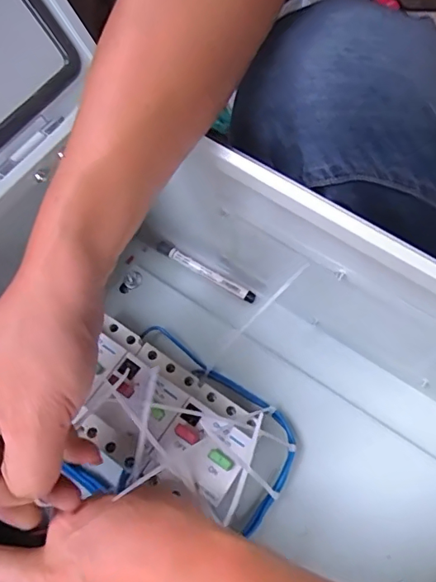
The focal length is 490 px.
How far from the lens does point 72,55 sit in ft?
1.006

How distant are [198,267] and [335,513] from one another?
0.235 m

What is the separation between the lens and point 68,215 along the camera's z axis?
229 millimetres

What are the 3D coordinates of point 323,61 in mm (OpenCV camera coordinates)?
(58, -127, 267)

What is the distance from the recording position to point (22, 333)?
218 millimetres

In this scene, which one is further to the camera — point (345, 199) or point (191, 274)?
point (191, 274)

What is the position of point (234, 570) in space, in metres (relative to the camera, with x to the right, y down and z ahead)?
(0.007, 0.126, 0.228)

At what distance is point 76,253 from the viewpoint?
9.08 inches

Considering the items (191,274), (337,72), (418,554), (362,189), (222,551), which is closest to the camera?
(222,551)

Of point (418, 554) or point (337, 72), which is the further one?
point (418, 554)

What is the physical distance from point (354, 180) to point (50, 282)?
0.191 m

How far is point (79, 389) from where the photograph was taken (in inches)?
8.90

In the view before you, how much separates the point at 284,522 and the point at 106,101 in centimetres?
32.0

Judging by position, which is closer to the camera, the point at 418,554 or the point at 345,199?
the point at 345,199

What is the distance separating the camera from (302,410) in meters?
0.408

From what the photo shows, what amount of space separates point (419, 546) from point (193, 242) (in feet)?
0.996

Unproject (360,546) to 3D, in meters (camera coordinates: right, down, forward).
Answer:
(0.105, 0.188, 0.373)

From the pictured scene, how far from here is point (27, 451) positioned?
0.215m

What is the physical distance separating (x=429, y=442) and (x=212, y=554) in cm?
24.2

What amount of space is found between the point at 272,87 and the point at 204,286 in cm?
21.5

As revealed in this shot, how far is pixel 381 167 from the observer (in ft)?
0.977

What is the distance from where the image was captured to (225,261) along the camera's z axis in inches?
17.59

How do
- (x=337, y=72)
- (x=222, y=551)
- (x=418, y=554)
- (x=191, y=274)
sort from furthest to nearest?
(x=191, y=274) → (x=418, y=554) → (x=337, y=72) → (x=222, y=551)
